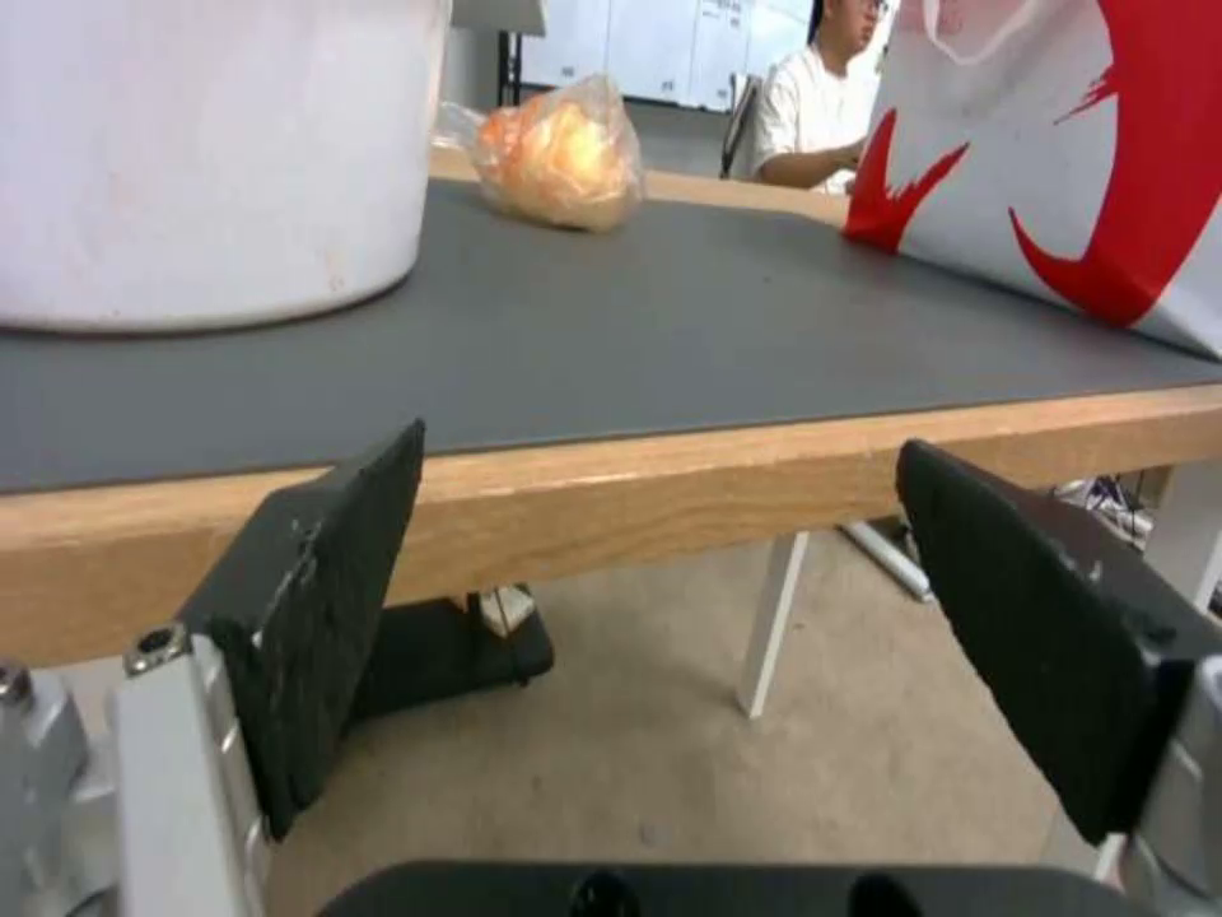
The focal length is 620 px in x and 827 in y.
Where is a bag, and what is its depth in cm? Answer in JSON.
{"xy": [558, 161], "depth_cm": 39.2}
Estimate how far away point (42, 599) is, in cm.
12.8
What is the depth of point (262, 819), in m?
0.078
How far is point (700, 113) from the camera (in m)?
3.197
